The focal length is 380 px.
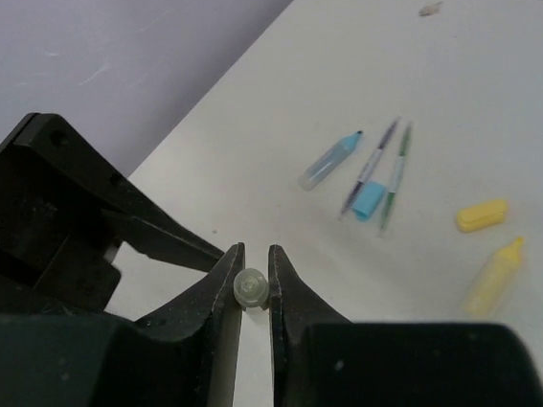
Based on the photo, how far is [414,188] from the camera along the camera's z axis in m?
0.423

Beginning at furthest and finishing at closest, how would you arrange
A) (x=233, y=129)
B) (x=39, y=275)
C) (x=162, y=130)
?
(x=162, y=130) > (x=233, y=129) > (x=39, y=275)

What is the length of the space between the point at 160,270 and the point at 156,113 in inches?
12.42

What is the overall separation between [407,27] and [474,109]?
0.183 metres

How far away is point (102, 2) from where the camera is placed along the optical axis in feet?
1.863

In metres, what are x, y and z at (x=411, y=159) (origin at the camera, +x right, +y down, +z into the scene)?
(0.165, -0.052, 0.441)

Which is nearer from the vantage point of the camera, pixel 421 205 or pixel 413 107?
pixel 421 205

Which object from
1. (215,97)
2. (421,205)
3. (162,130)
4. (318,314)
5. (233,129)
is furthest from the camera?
(162,130)

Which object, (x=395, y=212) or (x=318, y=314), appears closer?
(x=318, y=314)

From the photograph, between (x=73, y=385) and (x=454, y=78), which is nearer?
(x=73, y=385)

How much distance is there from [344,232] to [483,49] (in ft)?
0.942

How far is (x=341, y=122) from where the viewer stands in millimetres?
515

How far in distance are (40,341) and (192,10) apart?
0.714m

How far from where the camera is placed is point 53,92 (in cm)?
59.0

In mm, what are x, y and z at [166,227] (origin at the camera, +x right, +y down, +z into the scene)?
(-54, 12, 193)

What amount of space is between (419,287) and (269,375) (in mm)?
185

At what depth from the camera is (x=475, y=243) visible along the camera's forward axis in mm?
367

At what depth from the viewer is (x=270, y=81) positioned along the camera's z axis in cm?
62.3

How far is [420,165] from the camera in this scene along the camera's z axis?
1.416 feet

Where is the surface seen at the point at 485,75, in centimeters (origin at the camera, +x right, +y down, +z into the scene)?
(25.5, -15.3, 44.6)

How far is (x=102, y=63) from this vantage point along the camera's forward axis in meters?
0.610

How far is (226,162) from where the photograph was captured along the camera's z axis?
58.6 centimetres

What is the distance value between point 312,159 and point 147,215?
34.6 cm
